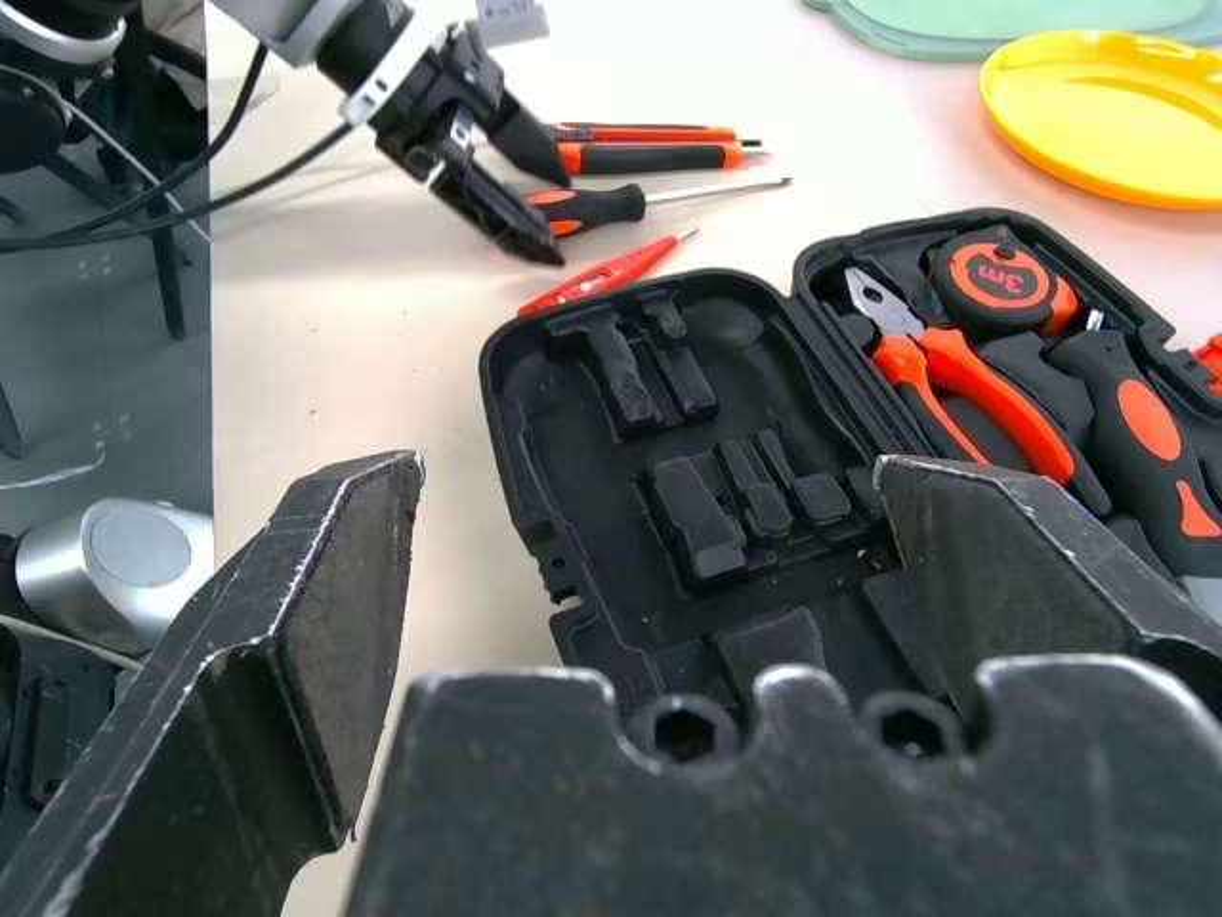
1. Depth reading at the orange-and-black utility knife at x=995, y=287, in mm? Roughly is fine. Format: JSON
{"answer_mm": 341}
2. For the log: distance between the slim orange screwdriver at x=621, y=268 and the orange-and-black utility knife at x=995, y=287, in mm? Roughly is fine. Format: JSON
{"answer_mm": 174}
3. Measured side to side, is the orange-and-black utility knife at x=995, y=287 larger than 100 mm? Format: JSON
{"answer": false}
